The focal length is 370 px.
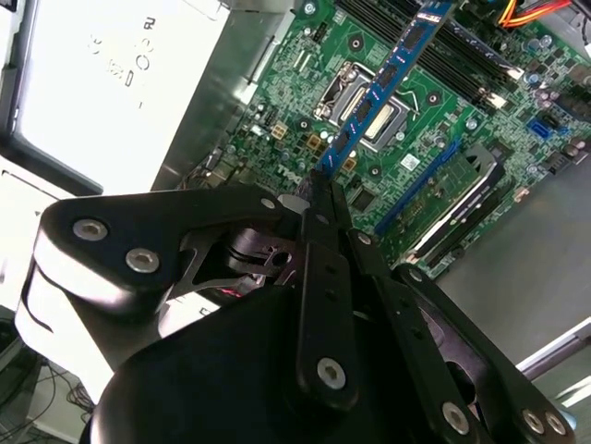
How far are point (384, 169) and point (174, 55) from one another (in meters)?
0.210

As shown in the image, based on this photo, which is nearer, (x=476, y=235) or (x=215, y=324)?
(x=215, y=324)

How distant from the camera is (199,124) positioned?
0.729 ft

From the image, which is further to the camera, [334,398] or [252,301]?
[252,301]

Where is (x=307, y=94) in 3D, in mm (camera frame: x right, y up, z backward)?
(11, 103, -301)

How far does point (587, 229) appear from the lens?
0.796 ft

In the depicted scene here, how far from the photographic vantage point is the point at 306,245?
0.101 metres

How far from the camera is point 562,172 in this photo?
0.952 ft

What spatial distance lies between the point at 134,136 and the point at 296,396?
0.544 ft

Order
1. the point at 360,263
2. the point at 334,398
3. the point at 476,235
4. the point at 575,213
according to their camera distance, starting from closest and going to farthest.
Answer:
the point at 334,398 < the point at 360,263 < the point at 575,213 < the point at 476,235

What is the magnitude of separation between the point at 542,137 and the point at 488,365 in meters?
0.265

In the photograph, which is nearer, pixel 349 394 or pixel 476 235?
pixel 349 394

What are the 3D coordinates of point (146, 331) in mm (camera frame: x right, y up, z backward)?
(-30, -22, -73)

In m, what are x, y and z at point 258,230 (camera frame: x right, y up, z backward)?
(-0.011, -0.003, -0.108)

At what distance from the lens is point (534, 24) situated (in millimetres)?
256

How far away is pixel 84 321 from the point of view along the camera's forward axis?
0.223 feet

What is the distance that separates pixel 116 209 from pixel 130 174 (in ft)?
0.416

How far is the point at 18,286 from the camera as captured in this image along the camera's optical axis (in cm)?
47.6

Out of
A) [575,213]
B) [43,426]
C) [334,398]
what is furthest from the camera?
[43,426]

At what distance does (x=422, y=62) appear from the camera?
0.276 m

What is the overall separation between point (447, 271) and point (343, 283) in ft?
1.006

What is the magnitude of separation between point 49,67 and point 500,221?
1.147 ft

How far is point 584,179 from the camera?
0.882 feet
